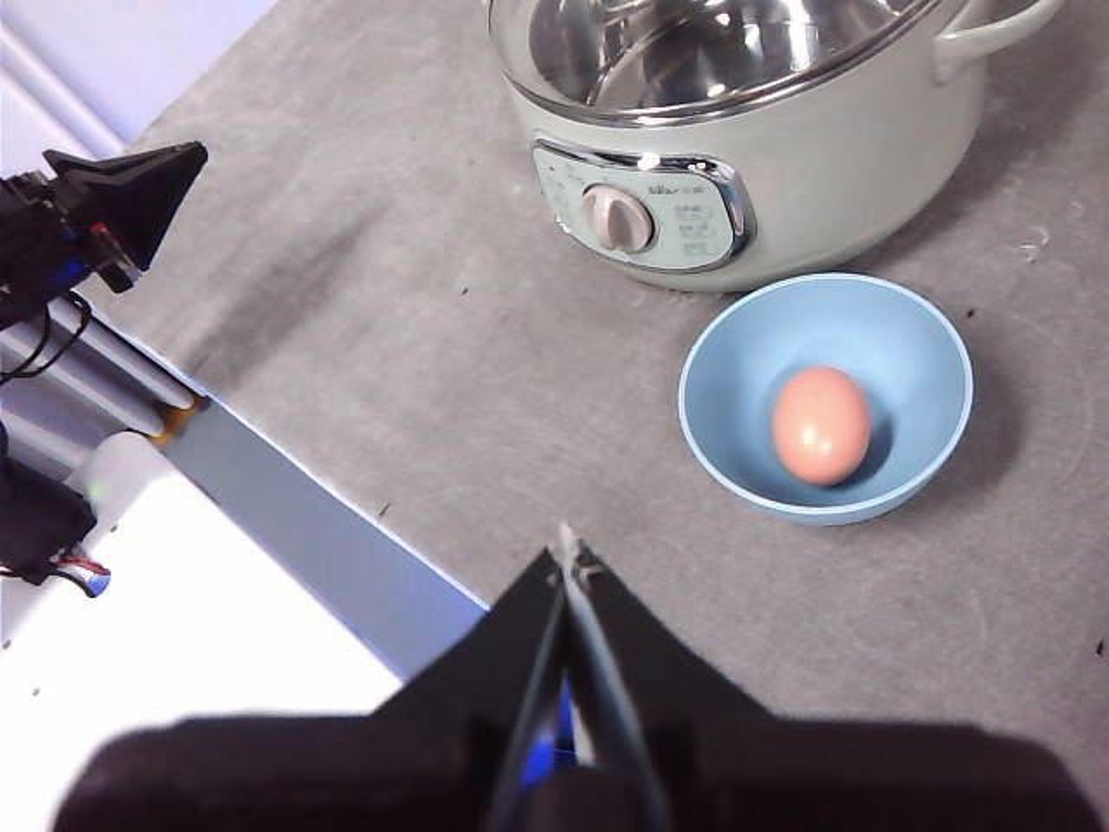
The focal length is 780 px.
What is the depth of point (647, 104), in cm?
50.6
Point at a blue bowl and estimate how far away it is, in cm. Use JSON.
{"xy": [860, 325], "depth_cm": 37.3}
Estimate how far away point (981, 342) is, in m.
0.383
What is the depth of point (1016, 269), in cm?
39.6
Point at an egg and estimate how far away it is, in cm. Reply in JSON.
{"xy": [822, 415], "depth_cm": 34.7}
